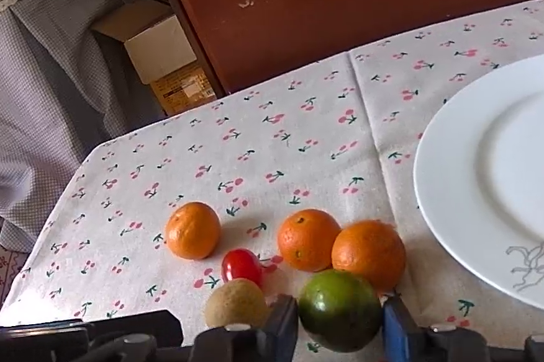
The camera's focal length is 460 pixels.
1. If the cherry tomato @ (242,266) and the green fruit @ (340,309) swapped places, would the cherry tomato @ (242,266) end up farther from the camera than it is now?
No.
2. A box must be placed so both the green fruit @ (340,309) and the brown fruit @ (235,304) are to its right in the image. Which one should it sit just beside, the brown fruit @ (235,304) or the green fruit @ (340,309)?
The brown fruit.
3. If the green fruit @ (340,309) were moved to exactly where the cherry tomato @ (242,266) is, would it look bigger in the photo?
No.
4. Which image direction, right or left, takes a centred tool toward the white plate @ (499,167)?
Right.
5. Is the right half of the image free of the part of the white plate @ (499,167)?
No.
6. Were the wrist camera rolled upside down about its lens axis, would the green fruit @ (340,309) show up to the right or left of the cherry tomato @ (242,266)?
Left.
